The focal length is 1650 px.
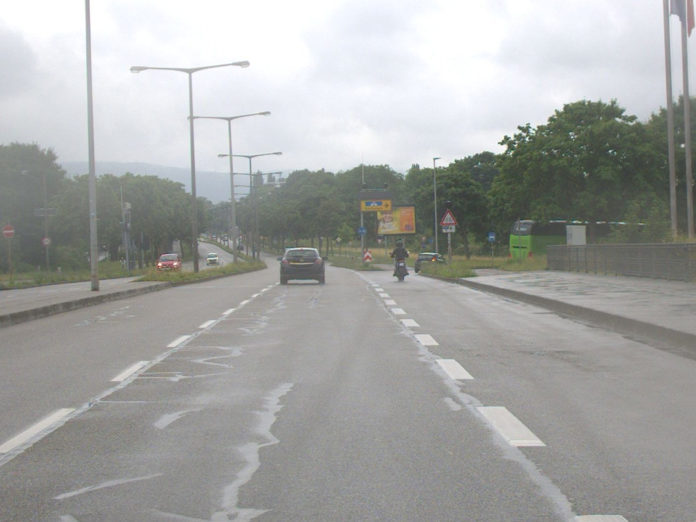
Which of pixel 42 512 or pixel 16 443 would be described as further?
pixel 16 443

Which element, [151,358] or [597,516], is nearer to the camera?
[597,516]

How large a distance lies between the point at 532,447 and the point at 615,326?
15818 mm

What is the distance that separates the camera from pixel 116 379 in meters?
17.2

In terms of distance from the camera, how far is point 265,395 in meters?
15.3

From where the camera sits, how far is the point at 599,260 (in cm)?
6091

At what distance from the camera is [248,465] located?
34.9 feet

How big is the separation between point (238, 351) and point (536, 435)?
9.77 meters

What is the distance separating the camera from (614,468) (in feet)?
34.5

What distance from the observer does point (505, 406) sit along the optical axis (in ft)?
47.1

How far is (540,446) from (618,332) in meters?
14.4

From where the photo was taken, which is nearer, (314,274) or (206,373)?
(206,373)

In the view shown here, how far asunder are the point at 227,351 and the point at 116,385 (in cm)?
503

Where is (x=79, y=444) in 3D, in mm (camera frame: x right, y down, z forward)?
(-1902, 1294, 11707)

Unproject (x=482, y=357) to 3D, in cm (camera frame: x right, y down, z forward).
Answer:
(167, 118, 2041)

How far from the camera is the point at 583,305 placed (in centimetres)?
3336

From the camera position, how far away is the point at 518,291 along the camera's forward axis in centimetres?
4577

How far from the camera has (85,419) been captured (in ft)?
43.7

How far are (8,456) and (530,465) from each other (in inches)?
137

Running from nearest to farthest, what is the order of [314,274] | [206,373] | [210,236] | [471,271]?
[206,373] < [314,274] < [471,271] < [210,236]

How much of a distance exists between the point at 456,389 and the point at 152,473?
6.31 metres

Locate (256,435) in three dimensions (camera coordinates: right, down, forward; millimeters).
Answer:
(-684, 1298, 12359)

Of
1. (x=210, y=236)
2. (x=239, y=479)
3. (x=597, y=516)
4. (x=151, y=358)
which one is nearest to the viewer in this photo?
(x=597, y=516)
